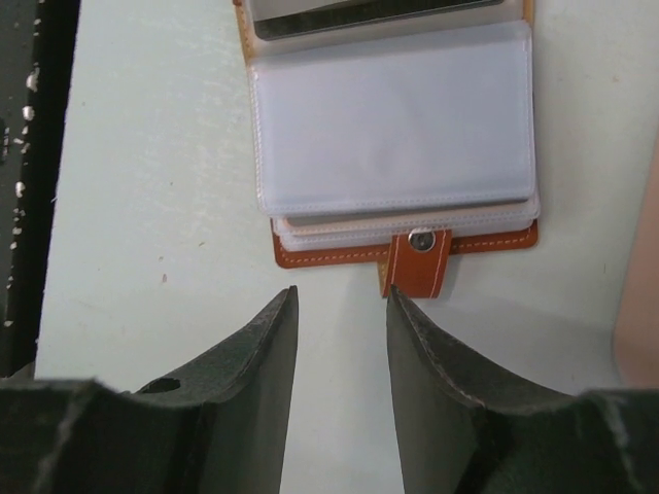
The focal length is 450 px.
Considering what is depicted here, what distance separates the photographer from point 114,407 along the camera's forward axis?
38 mm

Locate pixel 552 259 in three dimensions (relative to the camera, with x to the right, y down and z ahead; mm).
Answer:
(88, 5, 171)

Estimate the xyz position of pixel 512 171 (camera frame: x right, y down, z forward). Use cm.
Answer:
(6.1, -2.5, 14.5)

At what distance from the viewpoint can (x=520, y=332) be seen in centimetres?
18.0

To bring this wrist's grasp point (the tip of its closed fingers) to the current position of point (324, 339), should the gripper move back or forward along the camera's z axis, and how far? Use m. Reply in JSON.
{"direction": "forward", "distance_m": 0.045}

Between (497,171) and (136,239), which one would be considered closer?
(497,171)

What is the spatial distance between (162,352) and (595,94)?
209 millimetres

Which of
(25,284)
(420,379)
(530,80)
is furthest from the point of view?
(25,284)

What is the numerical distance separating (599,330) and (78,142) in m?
0.230

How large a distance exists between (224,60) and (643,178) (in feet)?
0.538

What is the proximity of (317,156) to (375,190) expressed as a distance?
23 millimetres

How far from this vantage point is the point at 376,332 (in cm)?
19.0

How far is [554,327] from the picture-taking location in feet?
0.583

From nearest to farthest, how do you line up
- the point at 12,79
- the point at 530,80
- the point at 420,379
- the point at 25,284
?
the point at 420,379, the point at 530,80, the point at 12,79, the point at 25,284

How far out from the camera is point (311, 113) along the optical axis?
15.3 centimetres

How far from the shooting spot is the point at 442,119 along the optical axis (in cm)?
14.7

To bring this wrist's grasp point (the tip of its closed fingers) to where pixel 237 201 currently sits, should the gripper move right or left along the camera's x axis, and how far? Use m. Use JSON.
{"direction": "left", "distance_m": 0.042}

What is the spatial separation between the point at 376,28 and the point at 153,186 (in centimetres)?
11.0

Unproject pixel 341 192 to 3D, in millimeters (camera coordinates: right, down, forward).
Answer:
(4, -19, 154)

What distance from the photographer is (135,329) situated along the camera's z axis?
0.208 metres

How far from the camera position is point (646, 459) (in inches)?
1.16

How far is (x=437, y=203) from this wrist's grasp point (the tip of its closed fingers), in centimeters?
4.6

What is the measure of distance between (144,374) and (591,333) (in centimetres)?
20.0

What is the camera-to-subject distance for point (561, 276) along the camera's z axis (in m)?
0.172

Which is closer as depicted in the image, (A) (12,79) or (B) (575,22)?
(B) (575,22)

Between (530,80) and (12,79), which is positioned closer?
(530,80)

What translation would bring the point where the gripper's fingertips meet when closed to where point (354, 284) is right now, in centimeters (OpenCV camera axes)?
(0.7, -0.1, 3.7)
